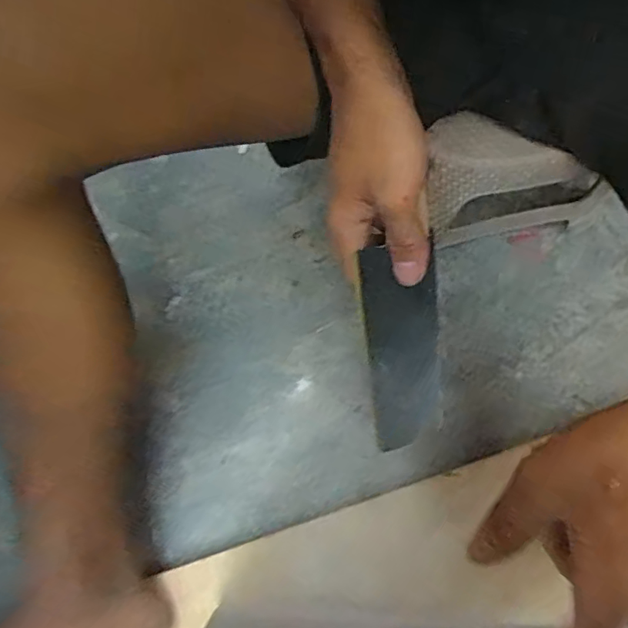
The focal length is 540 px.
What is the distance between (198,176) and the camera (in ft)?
2.139

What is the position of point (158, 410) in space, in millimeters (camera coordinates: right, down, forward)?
(-162, 101, 566)

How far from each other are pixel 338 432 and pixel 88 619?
27.0 centimetres

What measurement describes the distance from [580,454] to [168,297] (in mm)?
474

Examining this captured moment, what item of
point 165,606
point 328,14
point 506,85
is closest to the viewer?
point 328,14

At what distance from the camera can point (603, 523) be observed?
22.8 centimetres

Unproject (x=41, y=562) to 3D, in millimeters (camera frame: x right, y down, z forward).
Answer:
(-273, 249, 540)

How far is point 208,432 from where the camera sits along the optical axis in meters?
0.562

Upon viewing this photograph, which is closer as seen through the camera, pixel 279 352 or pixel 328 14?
pixel 328 14

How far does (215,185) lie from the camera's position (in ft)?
2.147

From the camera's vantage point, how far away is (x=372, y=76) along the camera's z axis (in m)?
0.309

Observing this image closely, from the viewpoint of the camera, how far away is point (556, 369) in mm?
579

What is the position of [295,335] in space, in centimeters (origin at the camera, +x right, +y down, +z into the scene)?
(-2.1, 2.3, 59.5)

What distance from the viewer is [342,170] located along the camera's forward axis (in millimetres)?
323

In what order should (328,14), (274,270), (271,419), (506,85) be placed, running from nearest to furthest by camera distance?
1. (328,14)
2. (506,85)
3. (271,419)
4. (274,270)

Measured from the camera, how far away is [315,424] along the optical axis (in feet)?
1.847

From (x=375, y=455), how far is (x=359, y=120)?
358mm

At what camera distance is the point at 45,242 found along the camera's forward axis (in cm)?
43.1

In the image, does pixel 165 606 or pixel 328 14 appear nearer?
pixel 328 14

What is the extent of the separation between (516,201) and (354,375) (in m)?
0.287

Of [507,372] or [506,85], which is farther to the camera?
[507,372]

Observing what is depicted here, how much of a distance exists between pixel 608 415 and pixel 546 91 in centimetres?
26.9

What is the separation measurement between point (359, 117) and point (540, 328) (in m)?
0.387
